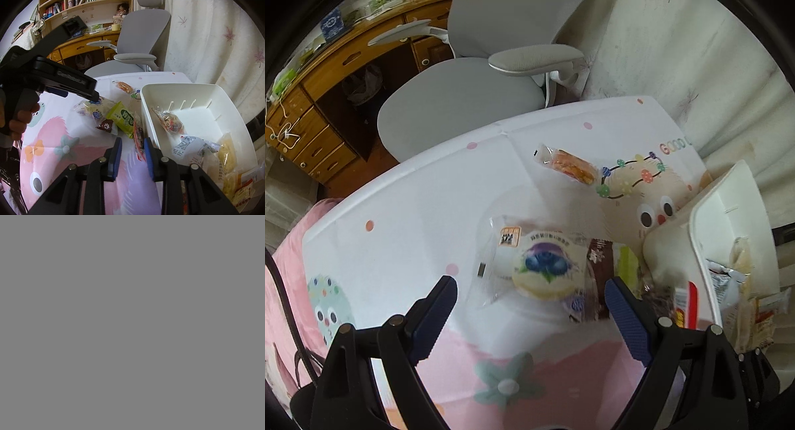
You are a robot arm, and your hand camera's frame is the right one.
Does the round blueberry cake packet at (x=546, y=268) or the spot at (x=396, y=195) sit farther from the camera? the spot at (x=396, y=195)
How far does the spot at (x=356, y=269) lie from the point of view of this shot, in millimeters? about 164 mm
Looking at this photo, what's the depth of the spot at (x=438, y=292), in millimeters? about 91 mm
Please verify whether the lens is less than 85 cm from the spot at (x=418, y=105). yes
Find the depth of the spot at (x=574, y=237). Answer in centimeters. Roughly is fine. about 17 cm
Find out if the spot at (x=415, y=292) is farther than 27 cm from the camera no
